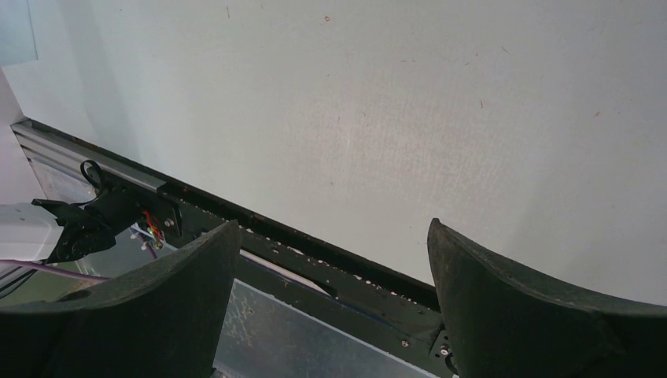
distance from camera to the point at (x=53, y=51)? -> About 0.466 m
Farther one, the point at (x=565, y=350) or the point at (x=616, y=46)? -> The point at (x=616, y=46)
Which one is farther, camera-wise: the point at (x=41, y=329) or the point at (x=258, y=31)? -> The point at (x=258, y=31)
